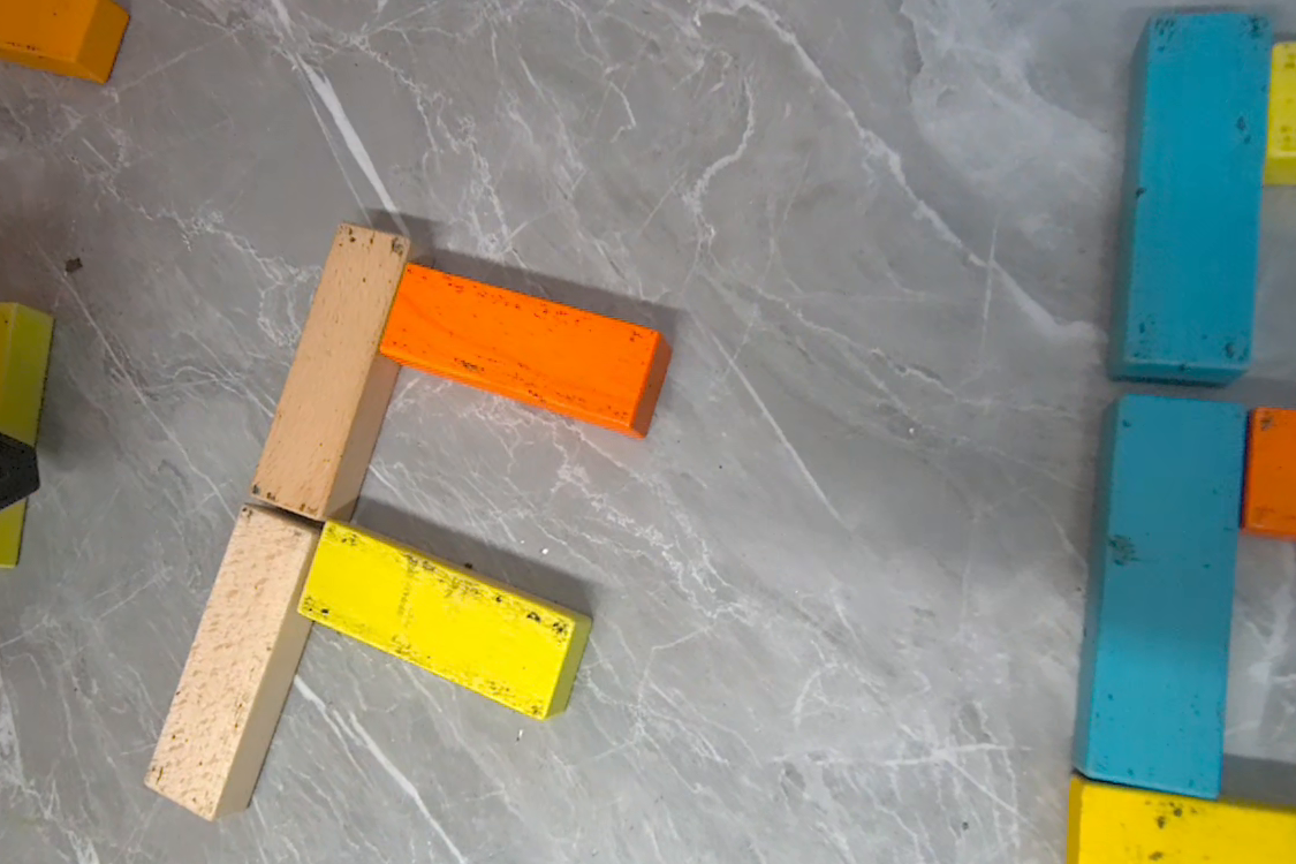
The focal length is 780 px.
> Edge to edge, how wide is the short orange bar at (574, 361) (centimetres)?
2.9 centimetres.
